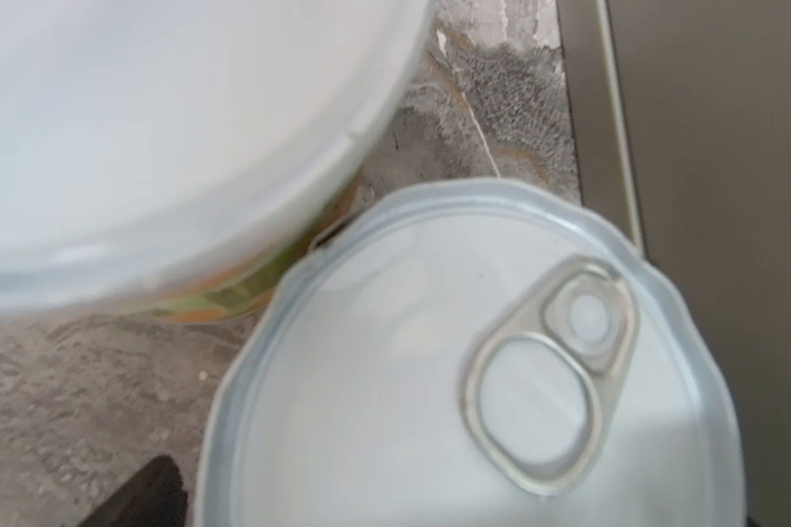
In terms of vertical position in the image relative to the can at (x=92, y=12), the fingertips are further down.
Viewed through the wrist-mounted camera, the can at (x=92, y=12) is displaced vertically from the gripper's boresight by 83mm up.
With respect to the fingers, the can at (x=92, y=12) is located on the left.
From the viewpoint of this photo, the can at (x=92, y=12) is 42mm away.
